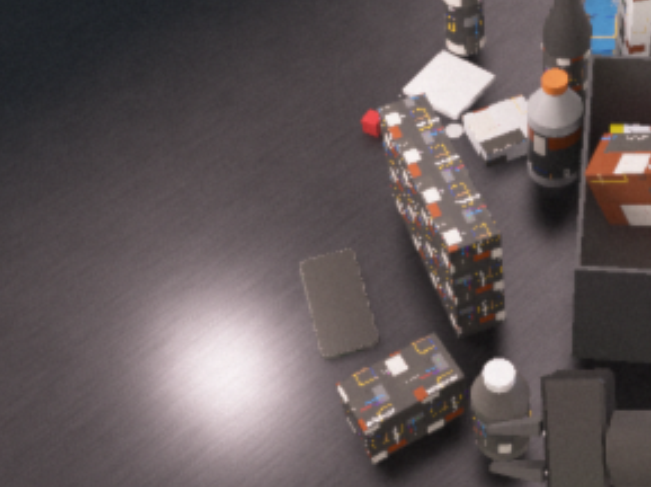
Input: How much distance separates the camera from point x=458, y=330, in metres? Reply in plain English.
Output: The camera is separated from point x=458, y=330 by 1.22 m.
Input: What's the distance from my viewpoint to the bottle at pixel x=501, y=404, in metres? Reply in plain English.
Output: From the lens, the bottle at pixel x=501, y=404 is about 1.06 m away.
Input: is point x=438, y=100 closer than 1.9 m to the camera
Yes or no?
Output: yes
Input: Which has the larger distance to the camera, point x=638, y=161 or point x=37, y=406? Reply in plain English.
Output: Of the two, point x=638, y=161 and point x=37, y=406, the farther is point x=37, y=406.
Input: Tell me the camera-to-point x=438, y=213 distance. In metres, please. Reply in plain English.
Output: The camera is separated from point x=438, y=213 by 1.13 m.
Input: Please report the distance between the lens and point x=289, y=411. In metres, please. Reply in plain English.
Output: From the lens, point x=289, y=411 is about 1.21 m away.
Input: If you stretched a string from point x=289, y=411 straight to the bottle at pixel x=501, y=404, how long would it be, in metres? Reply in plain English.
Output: Going straight from point x=289, y=411 to the bottle at pixel x=501, y=404 covers 0.26 m.
